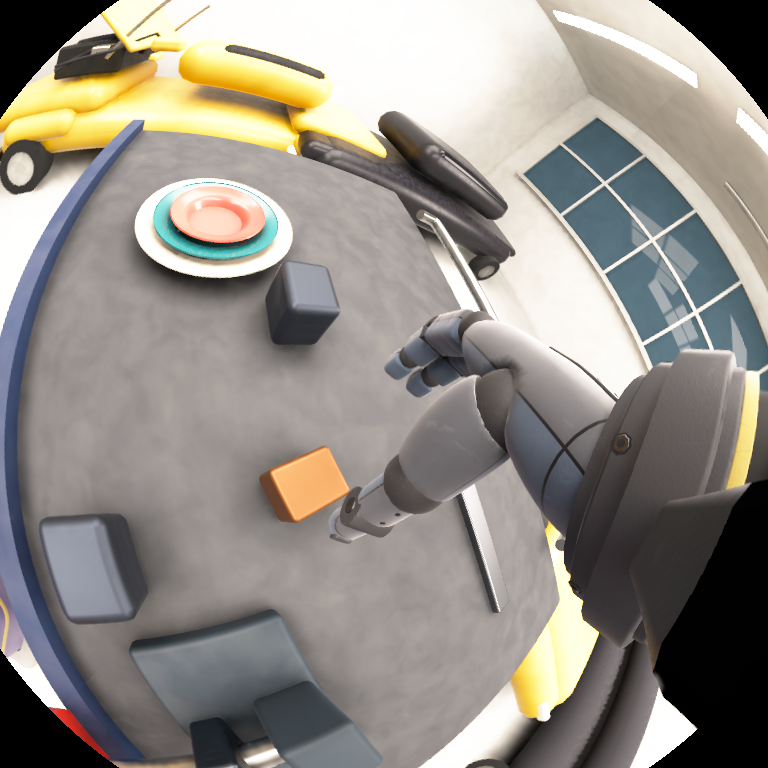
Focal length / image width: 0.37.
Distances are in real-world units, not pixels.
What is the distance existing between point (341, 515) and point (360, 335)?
240mm

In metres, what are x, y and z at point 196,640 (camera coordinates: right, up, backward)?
(-0.118, -0.161, -0.094)

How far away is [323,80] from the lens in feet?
3.69

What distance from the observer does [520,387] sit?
0.06m

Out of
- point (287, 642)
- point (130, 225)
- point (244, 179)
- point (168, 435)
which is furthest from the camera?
point (244, 179)

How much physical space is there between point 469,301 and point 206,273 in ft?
10.44

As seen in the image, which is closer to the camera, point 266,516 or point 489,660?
point 266,516

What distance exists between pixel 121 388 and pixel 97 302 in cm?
9.1

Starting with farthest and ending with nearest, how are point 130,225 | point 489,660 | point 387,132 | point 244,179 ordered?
point 387,132, point 244,179, point 489,660, point 130,225

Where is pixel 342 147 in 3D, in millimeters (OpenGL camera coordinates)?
(-301, 1715, -1518)

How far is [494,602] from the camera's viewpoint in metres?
0.26

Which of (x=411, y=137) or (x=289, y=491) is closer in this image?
(x=289, y=491)

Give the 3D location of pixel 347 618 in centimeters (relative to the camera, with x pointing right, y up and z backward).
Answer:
(-3.0, -19.5, -17.5)

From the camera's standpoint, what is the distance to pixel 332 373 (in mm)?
274

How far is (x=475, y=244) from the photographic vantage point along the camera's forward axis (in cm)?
286.4

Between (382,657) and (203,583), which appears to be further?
(382,657)

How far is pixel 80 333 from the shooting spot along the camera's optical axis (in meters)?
0.13

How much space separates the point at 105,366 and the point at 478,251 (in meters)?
3.58

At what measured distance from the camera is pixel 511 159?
13.320 ft

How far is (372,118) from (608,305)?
473.0 cm

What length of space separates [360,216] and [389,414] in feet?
1.22

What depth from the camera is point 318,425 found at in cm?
24.2

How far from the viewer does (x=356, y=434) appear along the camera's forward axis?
0.26 meters
